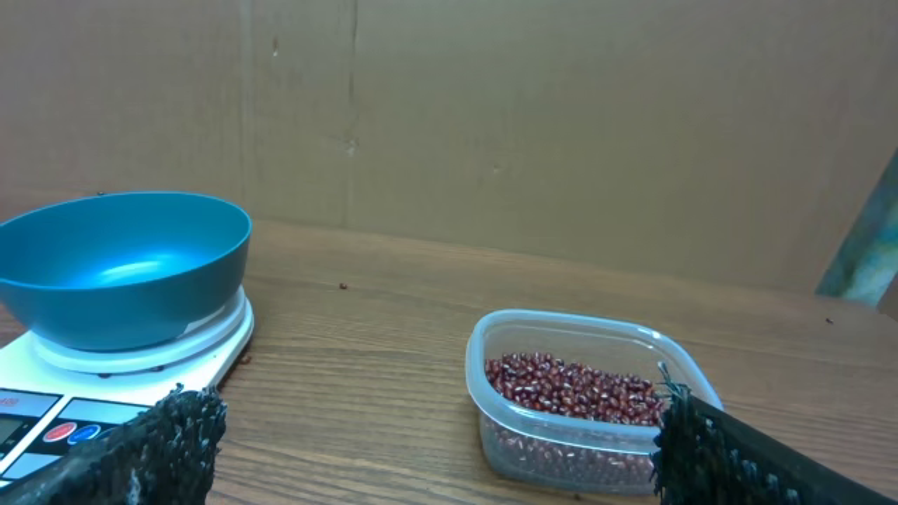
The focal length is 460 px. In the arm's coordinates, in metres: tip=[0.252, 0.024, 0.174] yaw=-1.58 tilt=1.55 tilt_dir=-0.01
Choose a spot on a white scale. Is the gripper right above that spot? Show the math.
White scale: at (73, 392)
Where the gripper would land: below the picture
Gap right in the picture: about -0.226 m
Gap up in the picture: about 0.154 m
Picture right, in the arm's axes = (cos(yaw), sin(yaw)) = (cos(-1.58), sin(-1.58)) = (-0.009, -1.000)
Picture up, in the arm's axes = (-sin(yaw), cos(yaw)) = (1.000, -0.009)
Move = gap right * picture right + gap up * picture up = -0.226 * (-0.009, -1.000) + 0.154 * (1.000, -0.009) = (0.156, 0.225) m
Target = tip + move = (0.252, 0.024) + (0.156, 0.225) = (0.408, 0.249) m
Length of the move = sqrt(0.156^2 + 0.225^2) = 0.274 m
Lined up (within 0.02 m)? 0.274 >= 0.02, so no
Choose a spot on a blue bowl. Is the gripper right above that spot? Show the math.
Blue bowl: at (122, 261)
Where the gripper would land: below the picture
Gap right in the picture: about -0.269 m
Gap up in the picture: about 0.279 m
Picture right, in the arm's axes = (cos(yaw), sin(yaw)) = (cos(-1.58), sin(-1.58)) = (-0.009, -1.000)
Picture up, in the arm's axes = (-sin(yaw), cos(yaw)) = (1.000, -0.009)
Move = gap right * picture right + gap up * picture up = -0.269 * (-0.009, -1.000) + 0.279 * (1.000, -0.009) = (0.281, 0.266) m
Target = tip + move = (0.252, 0.024) + (0.281, 0.266) = (0.533, 0.290) m
Length of the move = sqrt(0.281^2 + 0.266^2) = 0.387 m
Lined up (within 0.02 m)? 0.387 >= 0.02, so no
